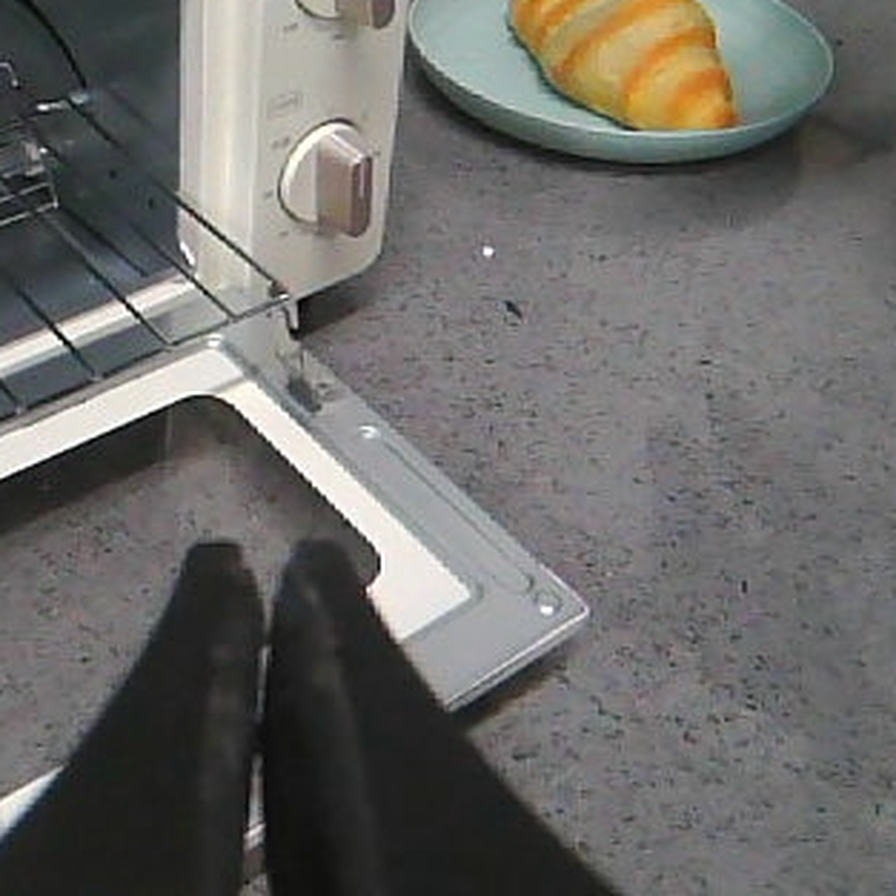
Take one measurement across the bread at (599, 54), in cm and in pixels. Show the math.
Physical span ≈ 8.4 cm
Endpoints: (533, 54), (717, 54)
Span in the image = 717 − 533 = 184 px
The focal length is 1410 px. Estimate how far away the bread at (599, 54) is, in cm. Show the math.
Depth = focal length × physical span ÷ span in the image = 1410 × 8.4 ÷ 184 = 64.4 cm
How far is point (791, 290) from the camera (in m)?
0.535
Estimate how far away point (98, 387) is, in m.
0.429
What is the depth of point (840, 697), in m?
0.384
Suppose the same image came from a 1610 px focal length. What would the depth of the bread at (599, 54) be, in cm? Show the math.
Depth = focal length × physical span ÷ span in the image = 1610 × 8.4 ÷ 184 = 73.5 cm
